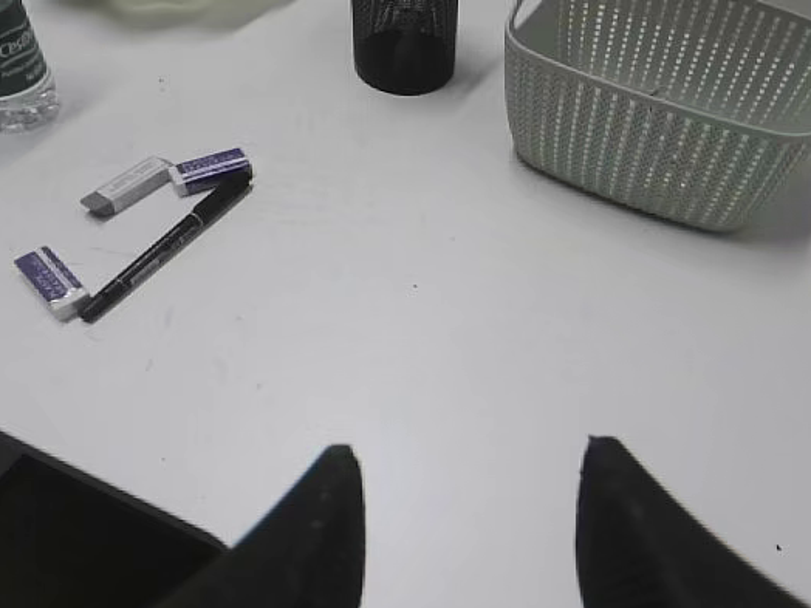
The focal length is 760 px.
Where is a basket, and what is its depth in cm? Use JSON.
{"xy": [677, 109], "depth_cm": 42.3}
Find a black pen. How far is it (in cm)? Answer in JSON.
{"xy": [234, 186], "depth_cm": 47.4}
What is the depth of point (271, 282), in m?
0.438
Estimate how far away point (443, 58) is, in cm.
55.7
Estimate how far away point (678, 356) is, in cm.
42.5
